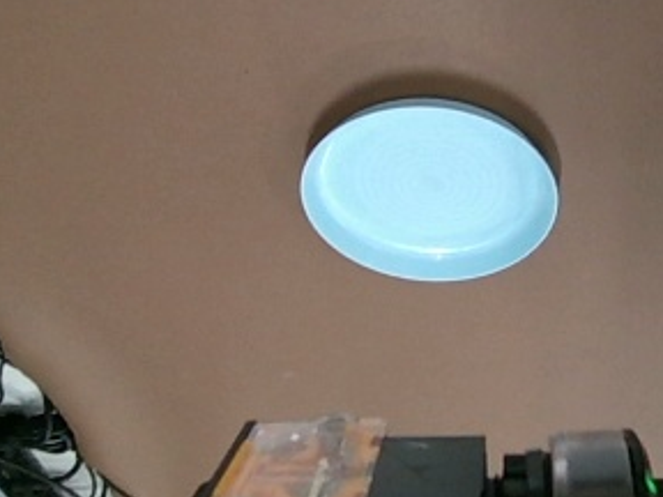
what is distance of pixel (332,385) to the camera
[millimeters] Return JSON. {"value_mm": 903}
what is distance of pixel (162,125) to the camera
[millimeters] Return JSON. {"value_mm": 658}
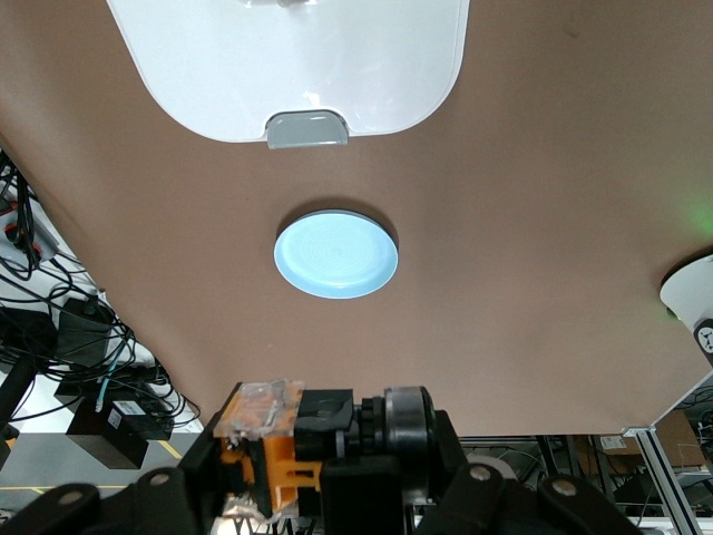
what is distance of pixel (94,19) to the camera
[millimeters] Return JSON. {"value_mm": 431}
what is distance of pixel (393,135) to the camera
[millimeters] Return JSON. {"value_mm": 522}
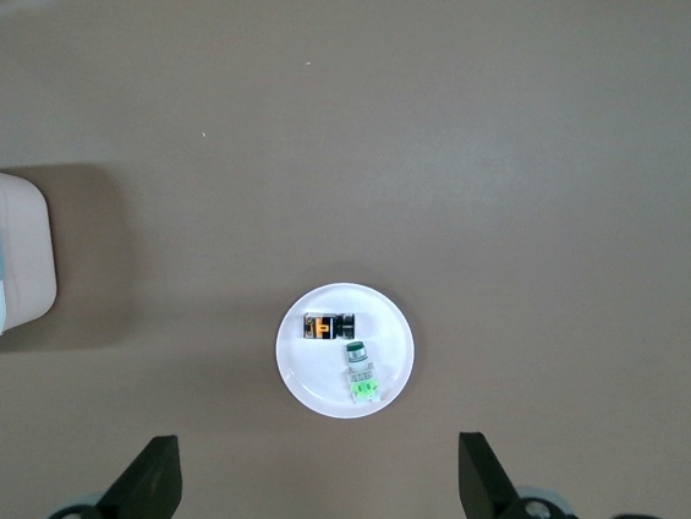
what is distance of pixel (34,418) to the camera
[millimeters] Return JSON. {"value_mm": 685}
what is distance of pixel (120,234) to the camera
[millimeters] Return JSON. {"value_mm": 656}
